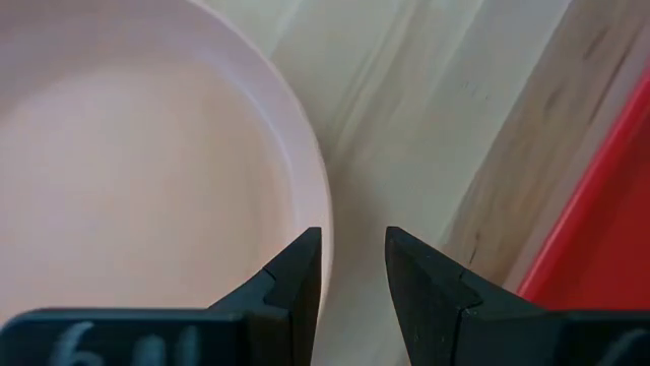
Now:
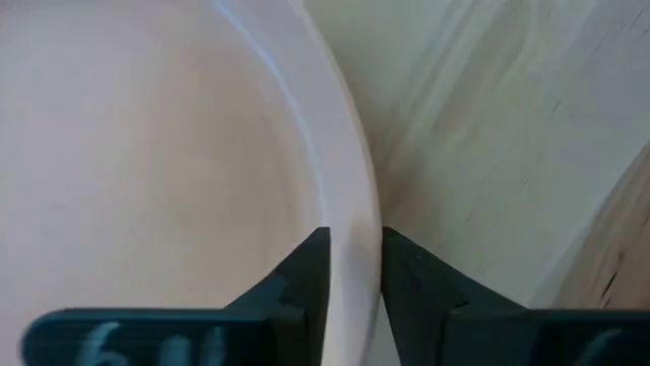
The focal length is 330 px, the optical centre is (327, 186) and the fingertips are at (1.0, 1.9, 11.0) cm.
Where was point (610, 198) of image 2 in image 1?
[470, 189]
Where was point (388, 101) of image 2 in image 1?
[325, 119]
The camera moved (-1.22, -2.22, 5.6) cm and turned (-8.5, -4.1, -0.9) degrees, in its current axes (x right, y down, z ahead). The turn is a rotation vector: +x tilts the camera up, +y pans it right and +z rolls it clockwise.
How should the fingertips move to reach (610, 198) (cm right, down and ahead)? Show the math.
Match in image 1: (470, 189)
Lens distortion: small
Corrected for the turn = (470, 189) rotated by (8.5, 4.1, 0.9) degrees = (501, 142)
Shift in x = 501 - 610 = -109 px
Pixels from centre = 501 - 327 = 174 px
Depth = (focal length * move right - pixels from centre * move ahead) / shift = (330 * (-1.22) - 174 * 5.6) / (-109) = (-402.6 - 974.4) / (-109) = -1377 / (-109) = 12.6 cm
Right of the camera: about 11.0 cm
Down from the camera: about 0.5 cm
Offset = (right, down, depth) - fingertips = (11.0, 0.5, 12.6) - (1.0, 1.9, 11.0) = (10.0, -1.4, 1.6) cm
Between the fingers? no
